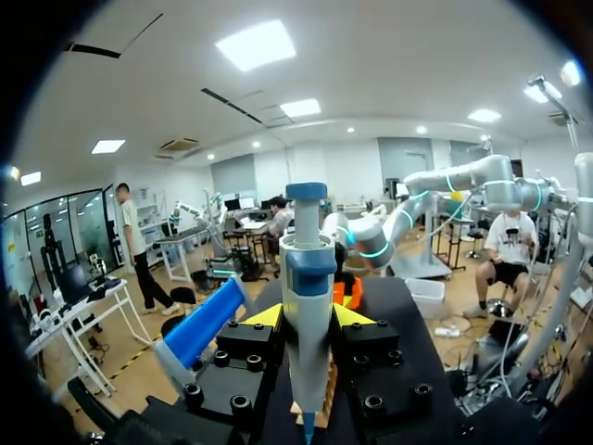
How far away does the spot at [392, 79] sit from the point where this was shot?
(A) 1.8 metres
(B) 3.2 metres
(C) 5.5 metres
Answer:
A
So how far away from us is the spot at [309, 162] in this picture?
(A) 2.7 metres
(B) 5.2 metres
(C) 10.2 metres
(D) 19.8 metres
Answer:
B
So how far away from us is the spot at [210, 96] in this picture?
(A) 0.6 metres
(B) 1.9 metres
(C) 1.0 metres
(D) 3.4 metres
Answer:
B
